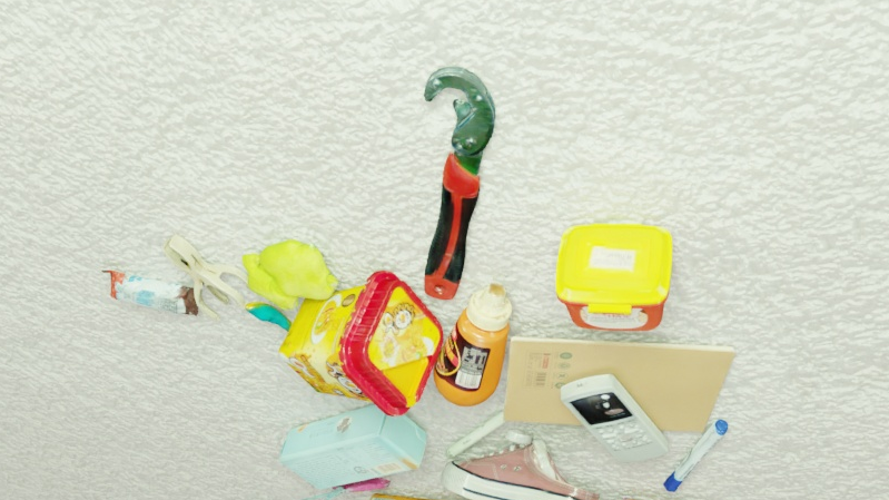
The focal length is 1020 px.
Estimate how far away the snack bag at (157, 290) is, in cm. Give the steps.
Endpoints: (110, 284), (196, 303)
Real size ≈ 9.3 cm
Apparent size = √((196 - 110)² + (303 - 284)²) = 88 px
Depth = focal length × real size / apparent size = 1020 × 9.3 / 88 = 107.8 cm
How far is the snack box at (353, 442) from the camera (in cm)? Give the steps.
Endpoints: (279, 461), (425, 431)
Real size ≈ 17.7 cm
Apparent size = √((425 - 279)² + (461 - 431)²) = 149 px
Depth = focal length × real size / apparent size = 1020 × 17.7 / 149 = 121.2 cm
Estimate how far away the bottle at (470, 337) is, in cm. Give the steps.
Endpoints: (492, 283), (466, 406)
Real size ≈ 12.1 cm
Apparent size = √((492 - 466)² + (406 - 283)²) = 126 px
Depth = focal length × real size / apparent size = 1020 × 12.1 / 126 = 98.0 cm
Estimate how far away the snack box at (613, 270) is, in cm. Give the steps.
Endpoints: (555, 276), (671, 276)
Real size ≈ 9.8 cm
Apparent size = 671 - 555 = 116 px
Depth = focal length × real size / apparent size = 1020 × 9.8 / 116 = 86.2 cm
